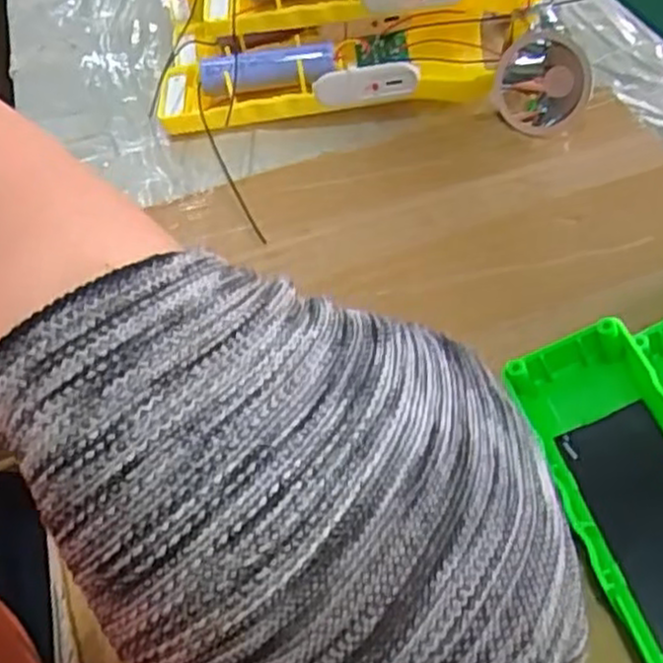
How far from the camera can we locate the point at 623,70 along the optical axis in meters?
0.368

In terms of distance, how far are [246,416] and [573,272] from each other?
20.4 cm

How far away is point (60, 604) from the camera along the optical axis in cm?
23.5

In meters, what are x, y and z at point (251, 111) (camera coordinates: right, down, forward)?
(-0.039, -0.106, 0.356)

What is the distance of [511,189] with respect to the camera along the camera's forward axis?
32.0cm

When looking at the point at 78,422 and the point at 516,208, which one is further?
the point at 516,208

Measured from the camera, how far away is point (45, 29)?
0.461 metres

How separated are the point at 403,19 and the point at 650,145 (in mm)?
130

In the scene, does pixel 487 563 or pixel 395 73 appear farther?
pixel 395 73

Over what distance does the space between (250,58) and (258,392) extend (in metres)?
0.272

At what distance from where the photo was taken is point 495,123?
13.68 inches

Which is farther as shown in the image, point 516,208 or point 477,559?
point 516,208

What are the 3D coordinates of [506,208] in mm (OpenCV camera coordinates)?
(73, -52, 314)

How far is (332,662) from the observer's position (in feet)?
0.385

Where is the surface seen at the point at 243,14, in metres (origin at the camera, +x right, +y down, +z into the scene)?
(-0.043, -0.154, 0.356)

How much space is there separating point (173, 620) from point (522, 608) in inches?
2.19

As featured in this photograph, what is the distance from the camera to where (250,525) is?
0.119 m

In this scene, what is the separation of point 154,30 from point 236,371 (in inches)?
14.86

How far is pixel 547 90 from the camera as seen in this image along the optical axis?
0.342 meters

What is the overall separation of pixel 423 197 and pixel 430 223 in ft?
0.053

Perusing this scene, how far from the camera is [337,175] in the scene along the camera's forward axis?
0.333 meters
